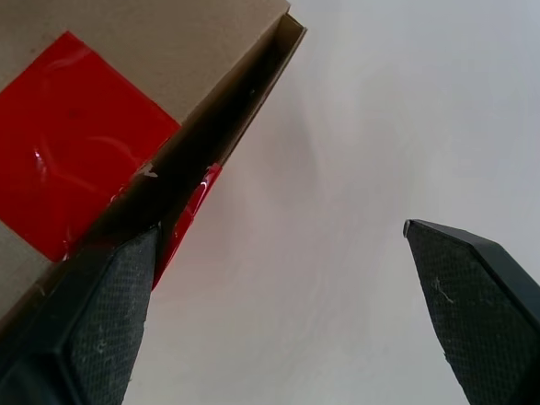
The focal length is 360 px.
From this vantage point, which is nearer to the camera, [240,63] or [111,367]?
[111,367]

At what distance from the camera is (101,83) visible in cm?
8.4

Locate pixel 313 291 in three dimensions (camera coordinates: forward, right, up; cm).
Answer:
(13.8, 1.6, -3.3)

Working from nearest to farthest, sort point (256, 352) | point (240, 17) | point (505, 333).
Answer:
point (505, 333), point (240, 17), point (256, 352)

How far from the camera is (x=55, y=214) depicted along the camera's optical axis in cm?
7.5

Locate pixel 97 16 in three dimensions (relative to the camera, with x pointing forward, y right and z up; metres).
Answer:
(0.088, -0.042, 0.045)

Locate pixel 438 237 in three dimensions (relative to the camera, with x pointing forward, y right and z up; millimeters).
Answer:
(86, 39, -8)

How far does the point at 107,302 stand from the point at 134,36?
63mm

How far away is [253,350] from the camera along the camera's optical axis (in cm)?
13.2

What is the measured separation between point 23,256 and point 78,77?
41 mm

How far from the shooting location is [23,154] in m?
0.077

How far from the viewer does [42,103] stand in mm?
80

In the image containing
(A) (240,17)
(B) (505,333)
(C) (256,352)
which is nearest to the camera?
(B) (505,333)

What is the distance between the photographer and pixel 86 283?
0.063m

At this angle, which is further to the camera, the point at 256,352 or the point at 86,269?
the point at 256,352

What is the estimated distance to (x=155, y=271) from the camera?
0.090m

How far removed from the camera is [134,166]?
81 millimetres

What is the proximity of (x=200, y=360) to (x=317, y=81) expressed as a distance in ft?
0.388

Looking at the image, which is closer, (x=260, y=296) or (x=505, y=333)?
(x=505, y=333)

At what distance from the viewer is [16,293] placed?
0.071 m

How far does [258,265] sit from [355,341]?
45 millimetres

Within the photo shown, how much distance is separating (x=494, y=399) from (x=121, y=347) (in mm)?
70

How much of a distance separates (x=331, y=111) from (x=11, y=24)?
0.110 meters
